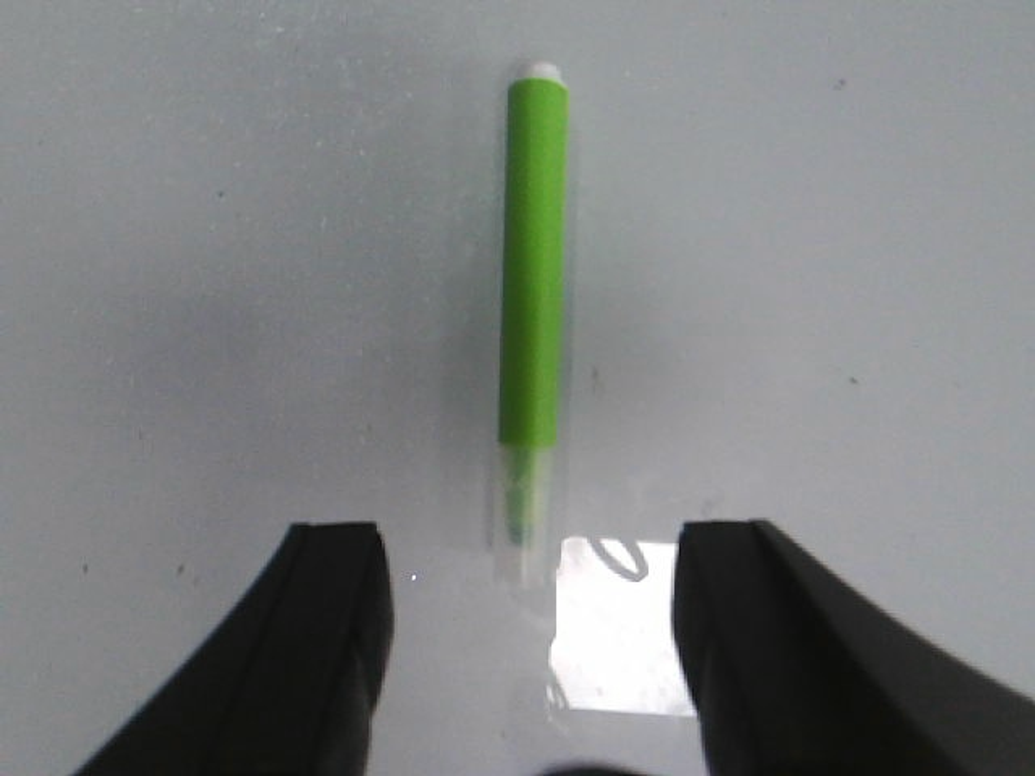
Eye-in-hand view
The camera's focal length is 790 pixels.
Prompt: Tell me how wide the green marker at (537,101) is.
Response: 1.6 cm

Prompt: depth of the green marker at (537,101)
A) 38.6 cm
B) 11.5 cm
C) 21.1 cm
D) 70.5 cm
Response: C) 21.1 cm

